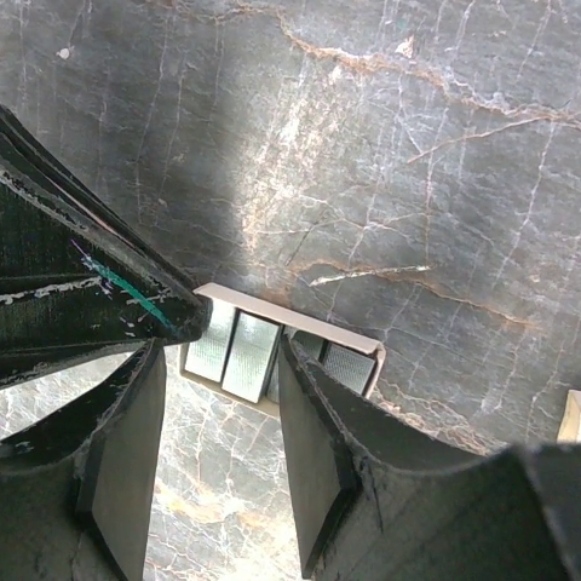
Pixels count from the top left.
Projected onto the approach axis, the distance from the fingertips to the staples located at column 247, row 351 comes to 0.7 centimetres.
